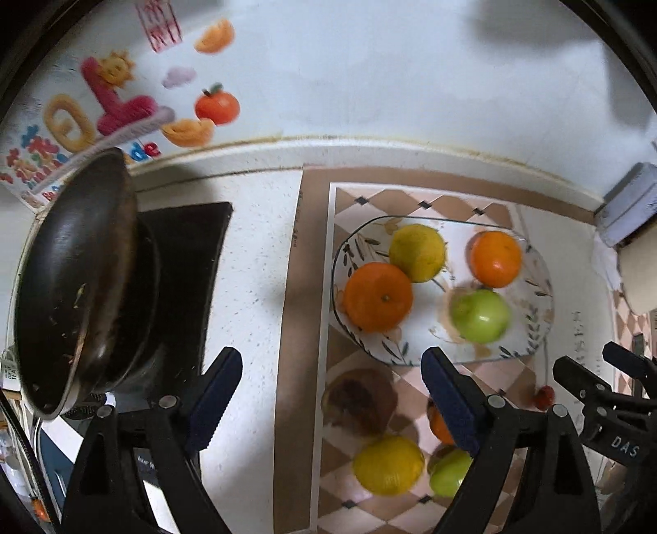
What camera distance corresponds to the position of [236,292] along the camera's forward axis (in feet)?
0.90

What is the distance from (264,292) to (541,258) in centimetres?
35.1

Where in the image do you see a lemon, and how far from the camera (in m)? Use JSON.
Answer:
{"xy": [388, 464], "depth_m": 0.162}

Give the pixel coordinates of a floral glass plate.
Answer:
(534, 263)

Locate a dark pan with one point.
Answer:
[78, 279]

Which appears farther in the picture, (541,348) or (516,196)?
(516,196)

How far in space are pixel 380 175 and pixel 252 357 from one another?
11.12 inches

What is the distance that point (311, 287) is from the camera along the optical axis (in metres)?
0.27

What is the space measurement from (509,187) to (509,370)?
28.3 centimetres

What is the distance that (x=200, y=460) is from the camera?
8.14 inches

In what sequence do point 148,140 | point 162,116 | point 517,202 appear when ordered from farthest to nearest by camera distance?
1. point 517,202
2. point 148,140
3. point 162,116

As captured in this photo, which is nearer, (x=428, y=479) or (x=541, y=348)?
(x=428, y=479)

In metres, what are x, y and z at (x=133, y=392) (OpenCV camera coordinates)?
(-0.257, 0.149, 0.227)

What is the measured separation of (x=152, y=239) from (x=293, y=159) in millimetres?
214

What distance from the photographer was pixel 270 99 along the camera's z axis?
0.24 meters

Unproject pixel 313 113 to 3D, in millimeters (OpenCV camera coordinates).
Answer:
(-20, -201, 259)

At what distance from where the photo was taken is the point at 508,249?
0.712ft

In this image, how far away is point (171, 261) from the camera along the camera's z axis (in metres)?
0.29

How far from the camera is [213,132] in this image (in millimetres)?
277

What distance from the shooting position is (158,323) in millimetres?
258
